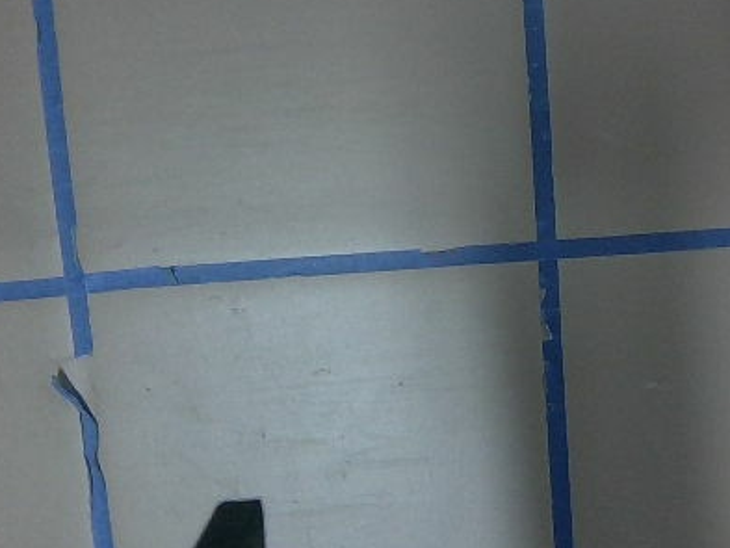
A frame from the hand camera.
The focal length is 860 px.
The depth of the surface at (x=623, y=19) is 41 centimetres.
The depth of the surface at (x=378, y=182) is 43 centimetres.
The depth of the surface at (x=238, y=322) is 45 centimetres.
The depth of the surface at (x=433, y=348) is 45 centimetres.
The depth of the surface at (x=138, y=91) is 44 centimetres.
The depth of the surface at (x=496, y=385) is 44 centimetres.
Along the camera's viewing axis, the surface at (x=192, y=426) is 47 centimetres out.
